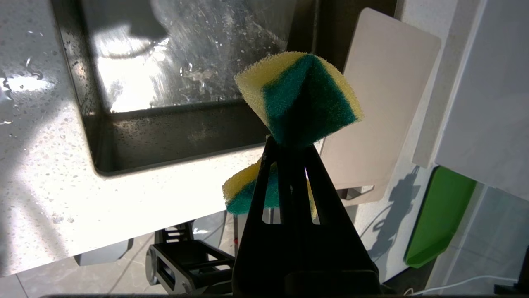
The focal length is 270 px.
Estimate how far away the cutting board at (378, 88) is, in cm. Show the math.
Actual span ≈ 32.8 cm
Endpoints: (343, 188), (403, 22)
Span in pixels = √((403 − 343)² + (188 − 22)²) = 177 px
Distance = focal length × actual span ÷ span in pixels = 270 × 32.8 ÷ 177 = 50.0 cm
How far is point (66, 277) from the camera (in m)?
1.256
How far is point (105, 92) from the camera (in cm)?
47.7
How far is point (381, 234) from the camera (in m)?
0.750
